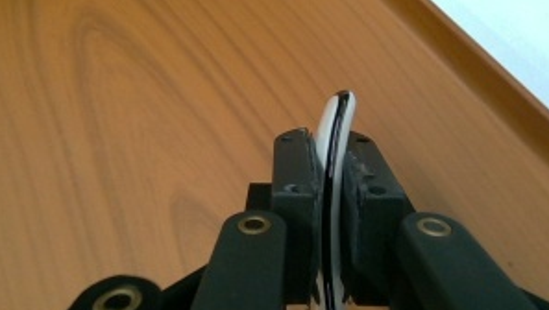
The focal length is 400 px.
Prompt: From the camera, how far is pixel (45, 106)? A rough figure will do.
Response: ~17 cm

Prompt: Of pixel (420, 218) and pixel (154, 272), which lies nearer to the camera?
Response: Pixel (420, 218)

Prompt: Which one is more distant from the lens: pixel (350, 178) or pixel (524, 139)?
Response: Pixel (524, 139)

Prompt: Pixel (54, 21) — depth? A rough figure will do.
Response: ~19 cm

Prompt: Depth reading at pixel (237, 200)? A rough figure will do.
Response: ~14 cm

